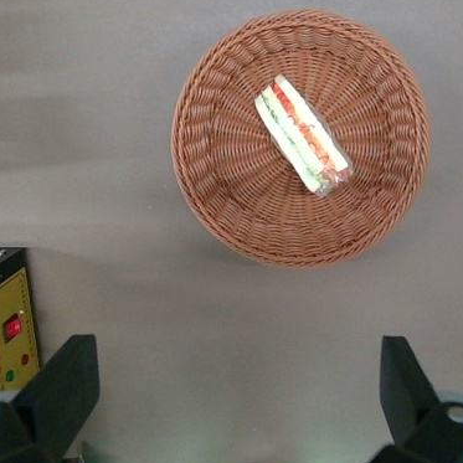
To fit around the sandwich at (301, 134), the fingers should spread 0.052 metres.
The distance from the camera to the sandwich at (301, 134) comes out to 0.507 metres.
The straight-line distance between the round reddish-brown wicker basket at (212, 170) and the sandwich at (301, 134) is 0.140 metres.
